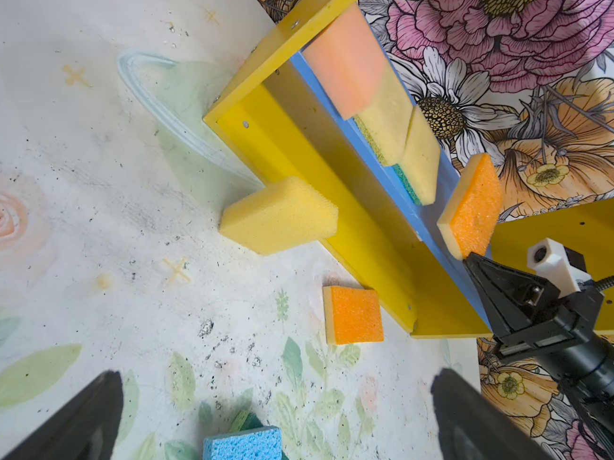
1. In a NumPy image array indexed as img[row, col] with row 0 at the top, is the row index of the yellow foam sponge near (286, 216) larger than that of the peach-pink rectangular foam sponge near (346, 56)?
yes
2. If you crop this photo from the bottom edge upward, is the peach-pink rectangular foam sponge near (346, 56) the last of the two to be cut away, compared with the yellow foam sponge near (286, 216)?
yes
